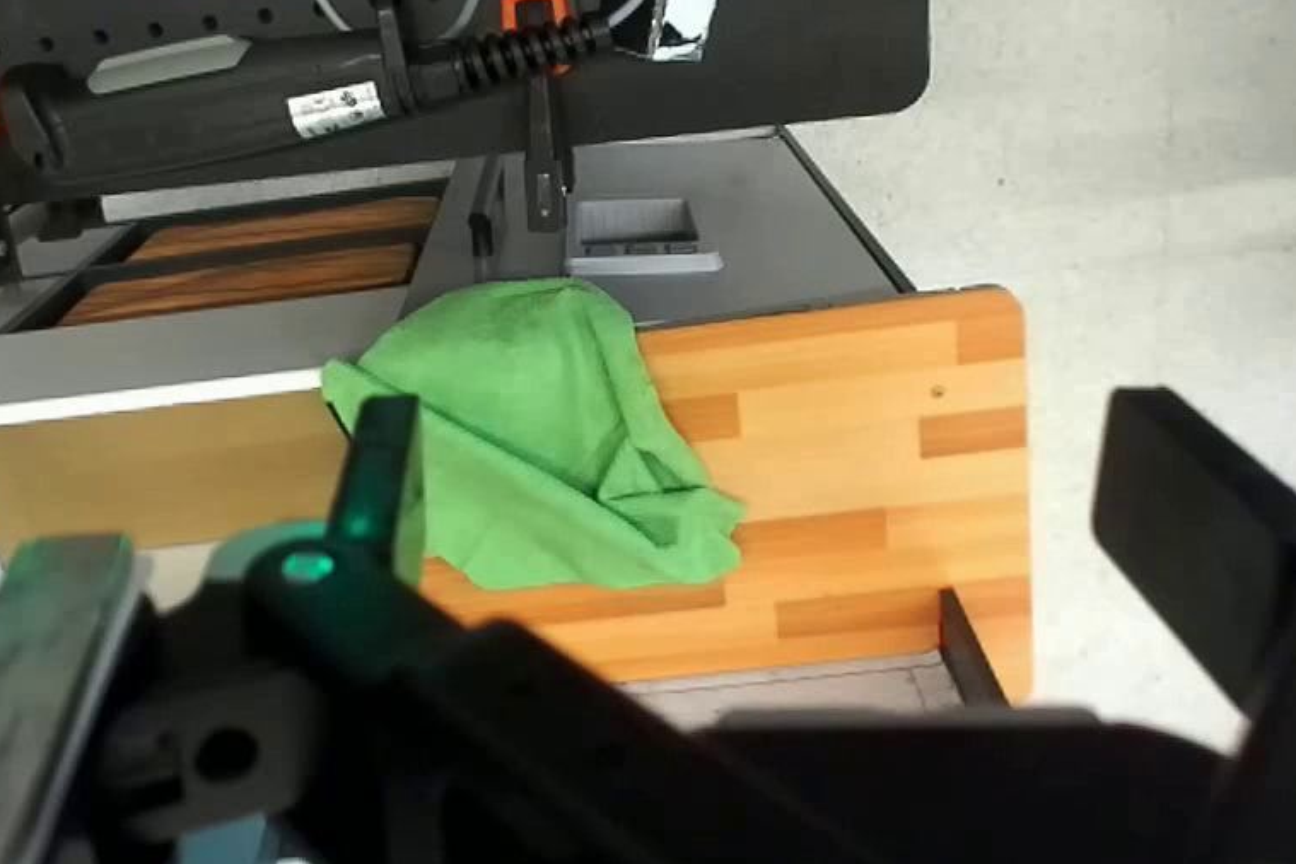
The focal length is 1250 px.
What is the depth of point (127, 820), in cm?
10.7
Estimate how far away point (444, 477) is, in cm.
76.3
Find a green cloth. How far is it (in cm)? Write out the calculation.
Pixel: (574, 499)
Endpoints: (443, 298), (610, 586)
Apparent size = sqrt((610 - 443)^2 + (586 - 298)^2) = 333 px
Real size: about 20.5 cm
Distance = focal length * real size / apparent size = 1250 * 20.5 / 333 = 77.0 cm
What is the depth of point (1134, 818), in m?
0.085
